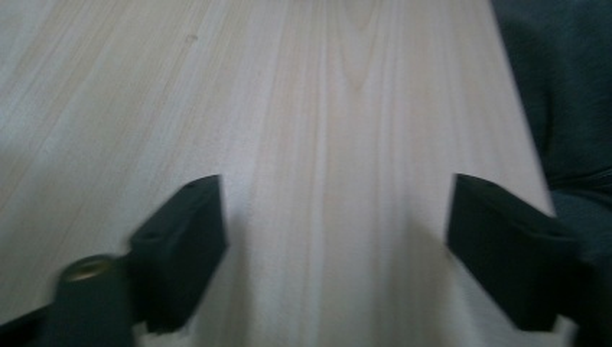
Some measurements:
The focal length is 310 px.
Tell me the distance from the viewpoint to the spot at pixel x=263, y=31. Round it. Looks like 15 centimeters.
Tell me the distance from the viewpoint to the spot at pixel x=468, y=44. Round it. Looks like 15 centimeters.
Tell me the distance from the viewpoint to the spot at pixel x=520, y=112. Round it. Looks like 14 centimeters.
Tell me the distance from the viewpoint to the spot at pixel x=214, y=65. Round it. Looks like 14 centimeters.
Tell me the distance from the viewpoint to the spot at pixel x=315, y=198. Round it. Looks like 11 centimeters.
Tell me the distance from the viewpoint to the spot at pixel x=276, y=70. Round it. Looks like 14 centimeters.
